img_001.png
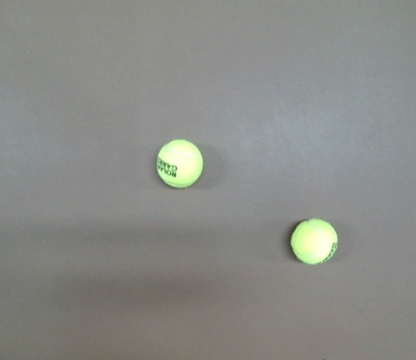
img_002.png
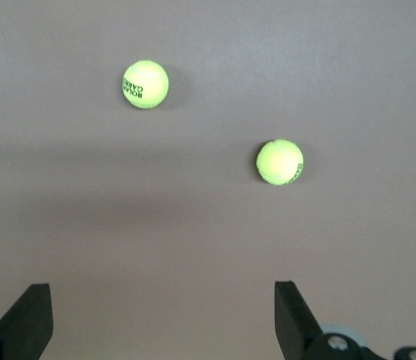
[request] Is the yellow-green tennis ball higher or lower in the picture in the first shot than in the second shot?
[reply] lower
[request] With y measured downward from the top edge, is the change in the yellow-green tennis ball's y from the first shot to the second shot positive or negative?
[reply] negative
